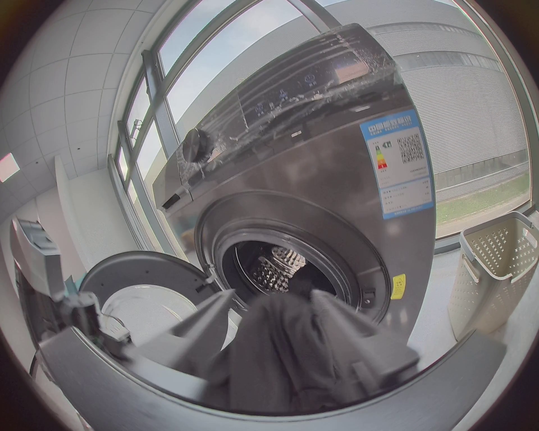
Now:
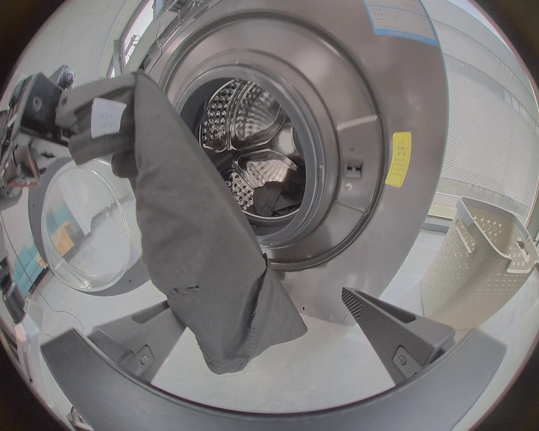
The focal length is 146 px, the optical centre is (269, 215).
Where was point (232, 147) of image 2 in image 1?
hidden
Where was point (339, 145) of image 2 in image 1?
[358, 282]
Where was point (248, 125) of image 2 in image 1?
hidden
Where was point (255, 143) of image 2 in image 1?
hidden
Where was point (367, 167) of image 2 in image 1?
[378, 291]
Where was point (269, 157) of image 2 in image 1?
hidden
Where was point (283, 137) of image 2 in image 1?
hidden
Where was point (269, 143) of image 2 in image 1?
hidden
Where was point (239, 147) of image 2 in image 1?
hidden
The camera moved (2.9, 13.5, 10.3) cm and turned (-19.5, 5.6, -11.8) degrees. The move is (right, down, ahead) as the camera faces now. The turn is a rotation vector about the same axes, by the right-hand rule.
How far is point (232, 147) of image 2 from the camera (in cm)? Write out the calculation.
Same point in image 1: hidden, so can't triangulate
Estimated depth ≈ 55.1 cm
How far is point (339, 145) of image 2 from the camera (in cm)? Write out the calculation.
Same point in image 1: (358, 282)
Lens distortion: too large to triangulate
Estimated depth ≈ 14.0 cm
